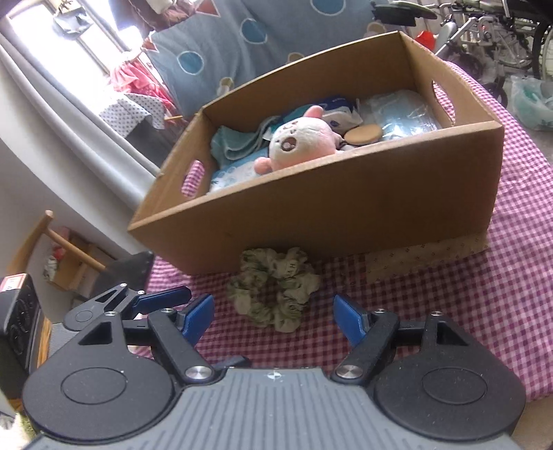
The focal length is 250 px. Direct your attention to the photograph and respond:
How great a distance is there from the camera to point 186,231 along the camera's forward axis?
243mm

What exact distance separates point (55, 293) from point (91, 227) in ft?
1.86

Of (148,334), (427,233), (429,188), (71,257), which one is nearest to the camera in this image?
(148,334)

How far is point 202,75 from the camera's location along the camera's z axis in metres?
1.58

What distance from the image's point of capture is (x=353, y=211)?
0.18 metres

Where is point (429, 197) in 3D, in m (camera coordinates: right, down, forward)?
(0.108, -0.027, 0.157)

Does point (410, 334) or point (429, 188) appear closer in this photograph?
point (410, 334)

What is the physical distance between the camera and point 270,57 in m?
1.42

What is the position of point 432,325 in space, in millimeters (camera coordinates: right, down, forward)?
(55, 31, 74)

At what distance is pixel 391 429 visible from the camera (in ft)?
0.12

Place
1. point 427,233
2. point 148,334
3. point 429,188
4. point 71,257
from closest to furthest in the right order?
point 148,334 < point 429,188 < point 427,233 < point 71,257

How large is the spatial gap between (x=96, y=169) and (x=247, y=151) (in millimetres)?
935

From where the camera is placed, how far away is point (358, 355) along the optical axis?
64 mm

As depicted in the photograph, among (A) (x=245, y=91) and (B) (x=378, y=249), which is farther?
(A) (x=245, y=91)

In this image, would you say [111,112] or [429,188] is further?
[111,112]

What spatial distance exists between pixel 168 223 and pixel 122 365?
0.664 ft

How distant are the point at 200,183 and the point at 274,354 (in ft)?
0.92

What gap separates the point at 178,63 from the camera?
1.50 meters

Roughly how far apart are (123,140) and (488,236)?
138.0 centimetres

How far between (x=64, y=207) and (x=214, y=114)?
1.00m

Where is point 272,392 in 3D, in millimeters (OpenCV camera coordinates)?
(-1, 35, 50)

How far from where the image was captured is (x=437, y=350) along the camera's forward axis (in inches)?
2.36

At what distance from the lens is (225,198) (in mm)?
195
